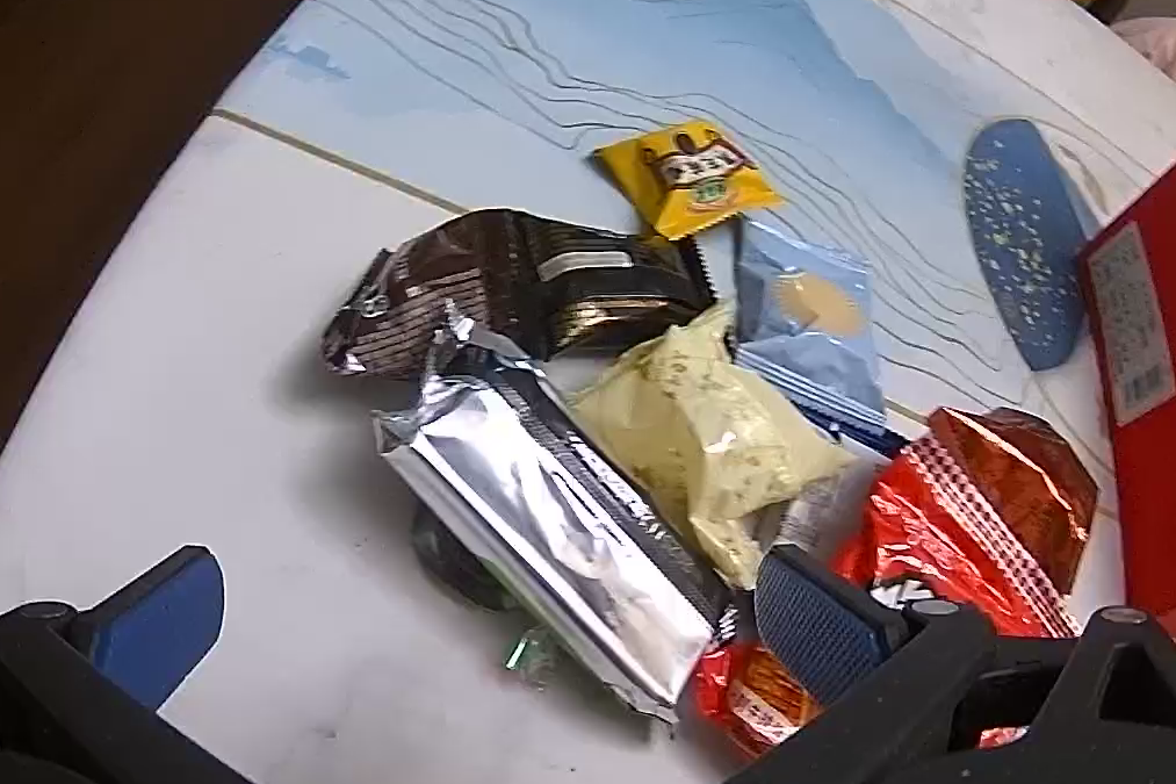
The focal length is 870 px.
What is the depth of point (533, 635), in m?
0.23
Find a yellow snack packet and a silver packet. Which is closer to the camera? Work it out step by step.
Yellow snack packet: at (685, 173), depth ~ 30.7 cm
Silver packet: at (491, 452), depth ~ 21.8 cm
Depths: 21.8 < 30.7
Closer to the camera: silver packet
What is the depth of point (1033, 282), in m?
0.37
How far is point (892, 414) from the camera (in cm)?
30.7
